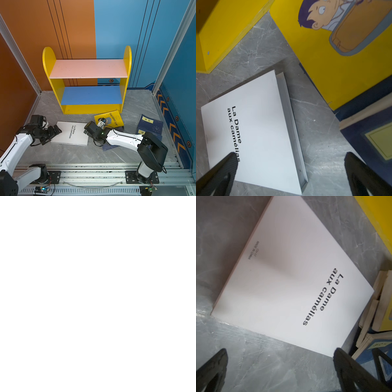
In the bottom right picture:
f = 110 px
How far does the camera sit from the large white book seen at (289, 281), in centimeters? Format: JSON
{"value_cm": 16.0}

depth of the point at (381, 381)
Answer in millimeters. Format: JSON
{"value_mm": 264}

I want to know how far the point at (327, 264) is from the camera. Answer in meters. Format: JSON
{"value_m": 0.186}

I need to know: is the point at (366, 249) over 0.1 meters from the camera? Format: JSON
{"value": true}

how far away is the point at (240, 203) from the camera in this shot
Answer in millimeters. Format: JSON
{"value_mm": 125}

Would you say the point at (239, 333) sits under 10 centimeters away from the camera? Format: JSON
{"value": false}

